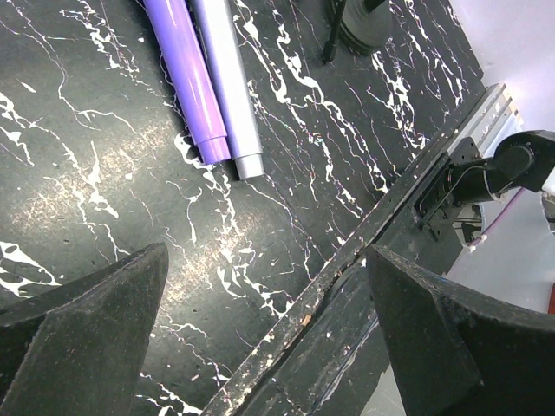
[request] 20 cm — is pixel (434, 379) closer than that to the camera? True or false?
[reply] True.
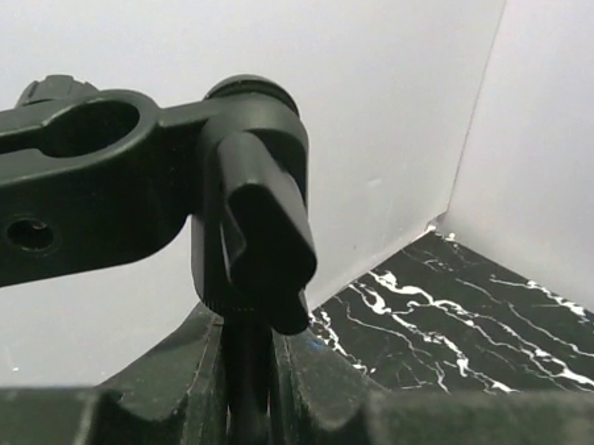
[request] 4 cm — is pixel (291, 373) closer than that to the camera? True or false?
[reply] False.
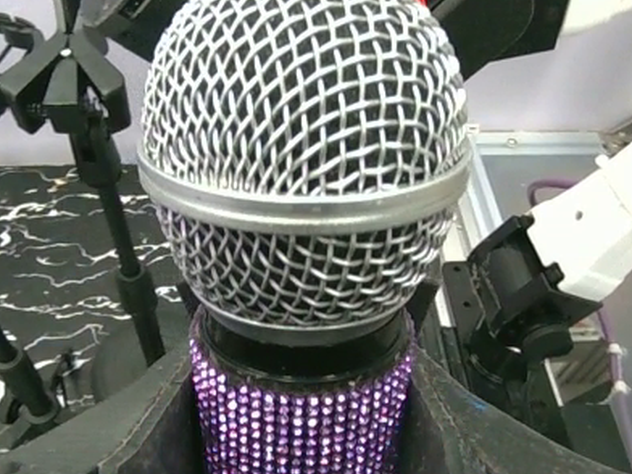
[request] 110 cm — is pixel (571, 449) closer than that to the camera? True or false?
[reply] True.
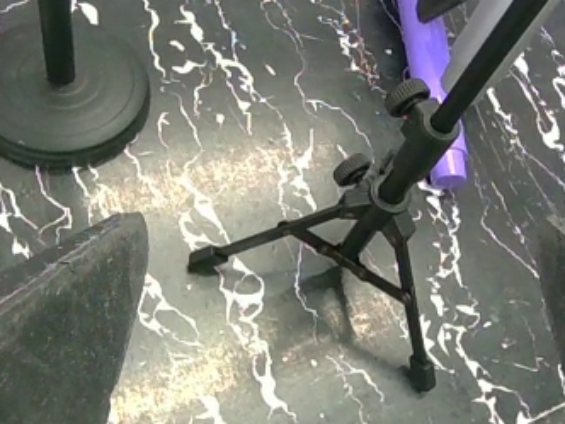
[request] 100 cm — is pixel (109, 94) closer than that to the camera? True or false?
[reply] True.
